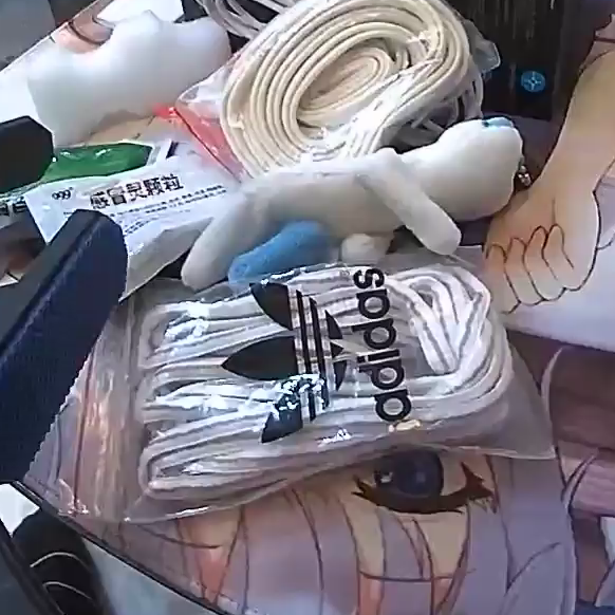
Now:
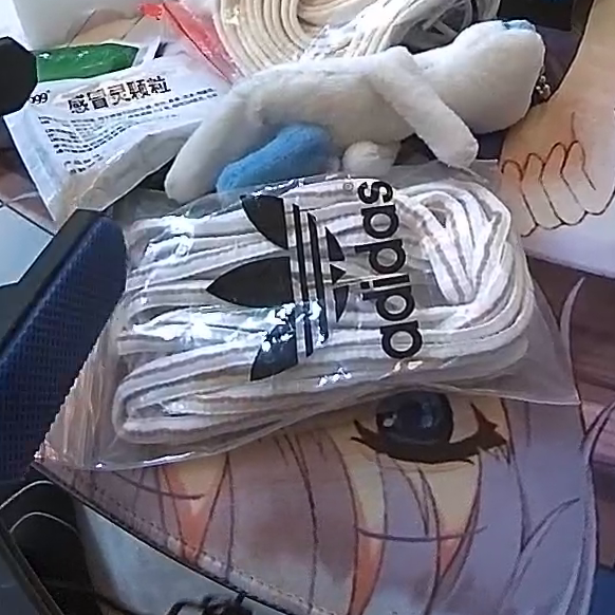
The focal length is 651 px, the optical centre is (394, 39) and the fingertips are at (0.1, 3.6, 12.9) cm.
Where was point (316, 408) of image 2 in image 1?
[320, 466]
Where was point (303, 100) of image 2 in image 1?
[303, 199]
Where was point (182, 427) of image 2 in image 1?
[201, 484]
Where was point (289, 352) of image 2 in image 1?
[294, 418]
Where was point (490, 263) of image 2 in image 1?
[471, 338]
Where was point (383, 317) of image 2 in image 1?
[376, 386]
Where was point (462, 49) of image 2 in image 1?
[446, 147]
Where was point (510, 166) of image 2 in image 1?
[495, 250]
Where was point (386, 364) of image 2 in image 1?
[380, 426]
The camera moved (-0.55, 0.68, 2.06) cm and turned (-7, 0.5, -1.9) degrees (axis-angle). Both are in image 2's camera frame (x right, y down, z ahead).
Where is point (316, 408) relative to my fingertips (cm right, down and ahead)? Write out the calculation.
Match in image 1: (320, 466)
Lens distortion: too large to triangulate
Estimated depth: about 12.0 cm
Right of the camera: about -1.6 cm
Down from the camera: about 7.7 cm
From the fingertips = (right, down, depth) - fingertips = (-1.6, 7.7, 12.0) - (0.1, 3.6, 12.9) = (-1.7, 4.1, -0.9) cm
Between the fingers? no
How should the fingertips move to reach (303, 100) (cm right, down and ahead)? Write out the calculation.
Match in image 1: (303, 199)
Lens distortion: too large to triangulate
Estimated depth: about 16.2 cm
Right of the camera = (x - centre x) * depth / focal length = (303 - 394) * 16.2 / 651 = -2.3 cm
Down from the camera = (y - centre y) * depth / focal length = (100 - 39) * 16.2 / 651 = 1.5 cm
From the fingertips = (right, down, depth) - fingertips = (-2.3, 1.5, 16.2) - (0.1, 3.6, 12.9) = (-2.4, -2.1, 3.3) cm
Between the fingers? no
